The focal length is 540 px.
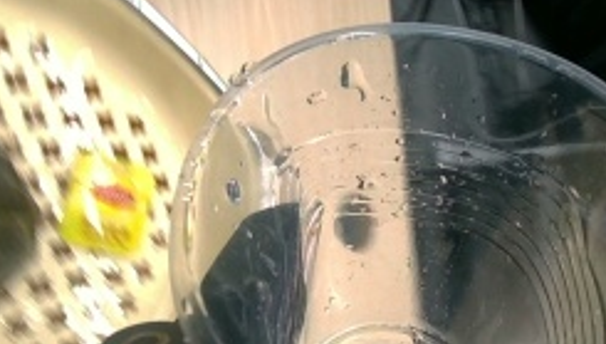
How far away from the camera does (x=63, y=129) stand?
0.600ft

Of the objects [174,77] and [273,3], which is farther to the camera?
[273,3]

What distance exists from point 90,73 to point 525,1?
7.797 feet

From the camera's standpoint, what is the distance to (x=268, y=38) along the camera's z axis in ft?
1.31

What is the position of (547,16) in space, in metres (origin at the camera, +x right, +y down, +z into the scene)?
(1.021, -0.653, 2.158)

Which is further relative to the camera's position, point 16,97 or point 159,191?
point 159,191

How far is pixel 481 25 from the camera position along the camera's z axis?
2.16 meters

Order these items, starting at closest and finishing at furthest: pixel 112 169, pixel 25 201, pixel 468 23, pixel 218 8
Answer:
pixel 25 201
pixel 112 169
pixel 218 8
pixel 468 23

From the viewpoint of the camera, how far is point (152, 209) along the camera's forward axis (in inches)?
7.96

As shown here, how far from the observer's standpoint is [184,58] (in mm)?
190

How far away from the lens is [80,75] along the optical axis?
188 mm

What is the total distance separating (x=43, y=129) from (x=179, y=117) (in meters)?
0.04

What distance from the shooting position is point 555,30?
7.025 feet

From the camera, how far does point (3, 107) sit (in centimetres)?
17.2

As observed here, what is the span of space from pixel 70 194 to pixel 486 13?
2.29m

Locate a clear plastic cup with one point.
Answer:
[441,270]

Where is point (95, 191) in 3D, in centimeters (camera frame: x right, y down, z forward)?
(-6.7, 0.7, 18.7)

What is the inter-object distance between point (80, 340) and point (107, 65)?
9.0cm
